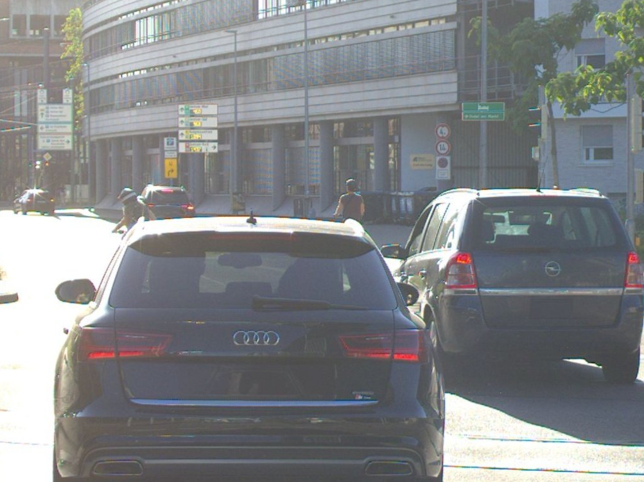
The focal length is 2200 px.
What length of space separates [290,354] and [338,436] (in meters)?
0.40

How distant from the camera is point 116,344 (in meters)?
9.63

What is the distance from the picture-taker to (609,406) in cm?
1710

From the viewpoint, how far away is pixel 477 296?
16.8 meters

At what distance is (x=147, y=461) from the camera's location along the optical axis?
9.36 m

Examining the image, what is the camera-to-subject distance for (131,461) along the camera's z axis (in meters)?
9.31

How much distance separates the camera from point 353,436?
928 centimetres

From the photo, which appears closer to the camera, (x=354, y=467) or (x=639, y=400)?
(x=354, y=467)

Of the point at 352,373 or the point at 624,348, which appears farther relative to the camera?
the point at 624,348

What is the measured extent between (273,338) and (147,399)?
0.59 m

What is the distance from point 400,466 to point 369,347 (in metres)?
0.55

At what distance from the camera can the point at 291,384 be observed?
940 centimetres

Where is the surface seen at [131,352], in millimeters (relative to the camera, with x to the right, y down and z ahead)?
(-812, 475, 9424)

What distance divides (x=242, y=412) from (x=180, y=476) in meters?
0.38

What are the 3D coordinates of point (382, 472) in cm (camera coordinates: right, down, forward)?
(26, 97, 934)

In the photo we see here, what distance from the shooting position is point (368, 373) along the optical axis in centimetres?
936

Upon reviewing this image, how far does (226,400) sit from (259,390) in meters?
0.17

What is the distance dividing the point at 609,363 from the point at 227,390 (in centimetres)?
836

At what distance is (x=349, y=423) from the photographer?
9.34 m

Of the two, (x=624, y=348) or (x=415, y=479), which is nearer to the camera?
(x=415, y=479)

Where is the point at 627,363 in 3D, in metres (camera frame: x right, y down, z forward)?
(2.43, 0.96, 17.45)
